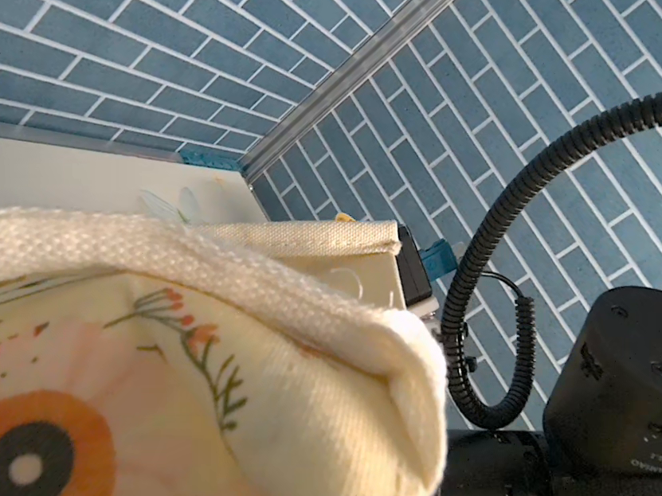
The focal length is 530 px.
(1) How far does the surface at (21, 174) lie from the point of view of this shot? In centimeters, please.
Solution: That's 51.1 cm.
(2) I want to know how far the surface at (419, 48) is from the camera. In centimeters, please.
Solution: Roughly 82.6 cm.
(3) In this picture, how far from the camera is the surface at (649, 158)? In centimeters, please.
Solution: Its depth is about 71.8 cm.
(4) Range to the surface at (174, 183)? In centimeters, please.
Solution: 71.0 cm.
(5) Is the gap between the camera and the surface at (364, 138) smaller than 200 cm?
Solution: yes
(6) Say the depth of the surface at (248, 61). In centimeters, please.
Solution: It's roughly 69.6 cm from the lens.
(7) Does the surface at (648, 482) sit beyond the 50 cm mark from the camera?
Solution: no
